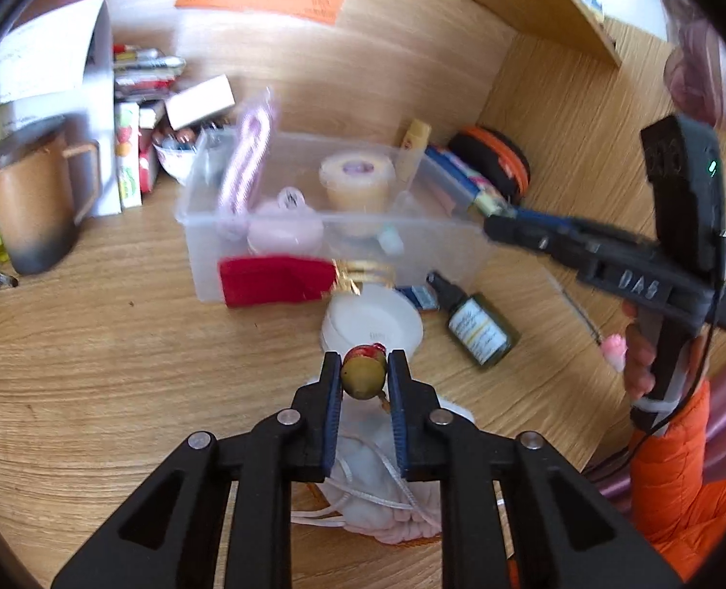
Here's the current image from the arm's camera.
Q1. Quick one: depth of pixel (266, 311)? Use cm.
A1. Roughly 20.2 cm.

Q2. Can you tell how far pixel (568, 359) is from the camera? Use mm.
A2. Roughly 266 mm.

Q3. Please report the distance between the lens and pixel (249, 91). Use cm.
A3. Roughly 29.3 cm.

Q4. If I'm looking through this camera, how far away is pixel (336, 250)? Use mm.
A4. Roughly 196 mm.

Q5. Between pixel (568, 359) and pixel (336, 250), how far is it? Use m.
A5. Roughly 0.275 m.

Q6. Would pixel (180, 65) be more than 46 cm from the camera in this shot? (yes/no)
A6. No.

